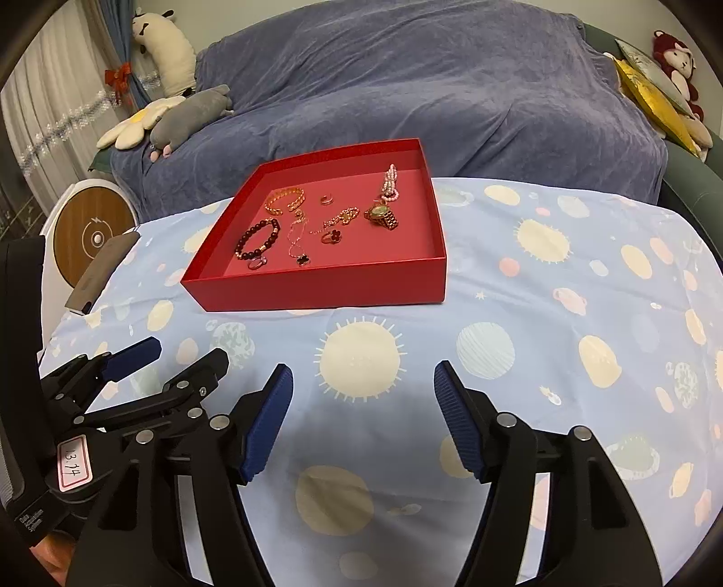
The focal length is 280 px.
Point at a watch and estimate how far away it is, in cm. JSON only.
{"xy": [380, 212], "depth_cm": 28.5}
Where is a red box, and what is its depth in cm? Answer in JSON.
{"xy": [377, 266], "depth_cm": 19.2}
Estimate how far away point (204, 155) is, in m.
0.78
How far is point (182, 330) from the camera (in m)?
0.25
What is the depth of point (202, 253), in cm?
26.1
